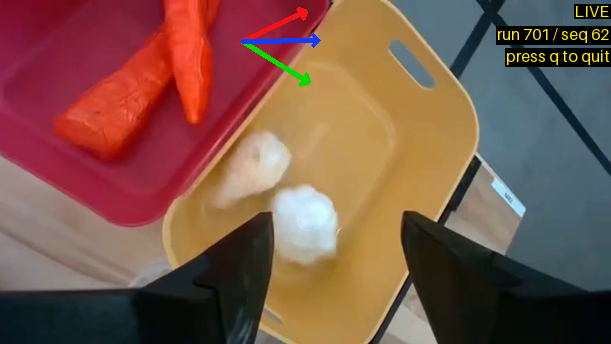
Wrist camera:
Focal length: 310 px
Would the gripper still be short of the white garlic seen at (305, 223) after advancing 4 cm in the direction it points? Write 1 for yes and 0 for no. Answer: 1
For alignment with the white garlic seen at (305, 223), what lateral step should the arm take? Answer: 1.3 cm to the left.
